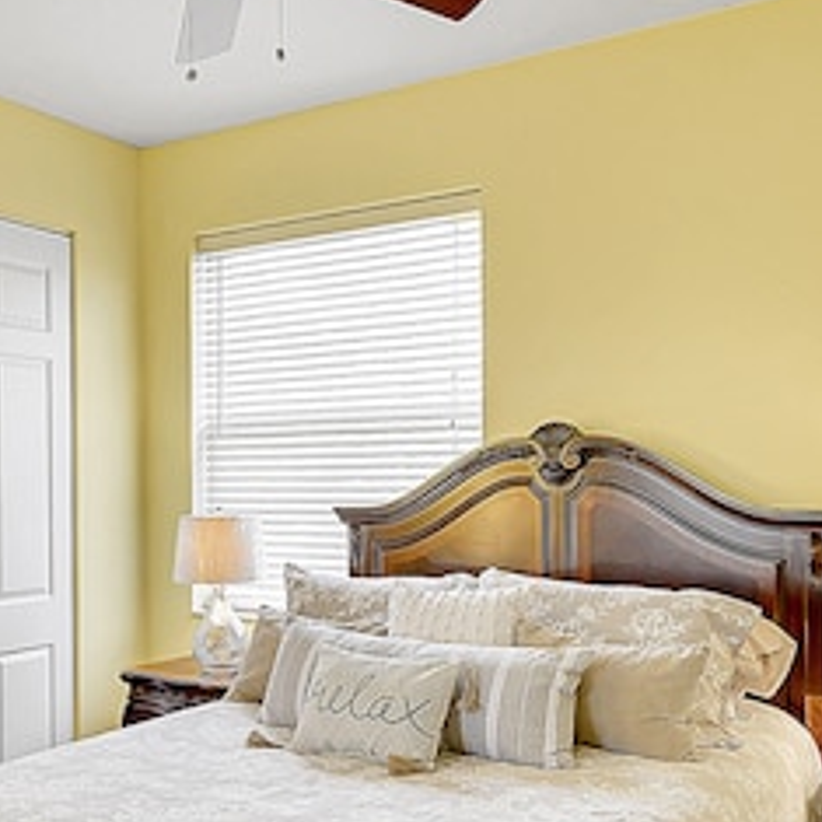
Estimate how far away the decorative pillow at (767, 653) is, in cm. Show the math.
Opposite edges: (783, 627), (746, 695)
Real span ~ 21.4 cm
Apparent span = sqrt((783 - 746)**2 + (695 - 627)**2) = 77 px
Focal length ~ 1090 px
Distance from the camera = focal length * real span / apparent span = 1090 * 21.4 / 77 = 302.9 cm
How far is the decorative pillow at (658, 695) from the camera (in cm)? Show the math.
Opposite edges: (575, 731), (724, 731)
Real span ~ 35.4 cm
Apparent span = 724 - 575 = 149 px
Distance from the camera = focal length * real span / apparent span = 1090 * 35.4 / 149 = 259.0 cm
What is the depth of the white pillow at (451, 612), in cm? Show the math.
Opposite edges: (388, 611), (516, 619)
Real span ~ 35.4 cm
Apparent span = sqrt((516 - 388)**2 + (619 - 611)**2) = 128 px
Distance from the camera = focal length * real span / apparent span = 1090 * 35.4 / 128 = 301.5 cm
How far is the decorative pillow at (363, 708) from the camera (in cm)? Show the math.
Opposite edges: (300, 693), (448, 719)
Real span ~ 34.9 cm
Apparent span = sqrt((448 - 300)**2 + (719 - 693)**2) = 150 px
Distance from the camera = focal length * real span / apparent span = 1090 * 34.9 / 150 = 253.6 cm
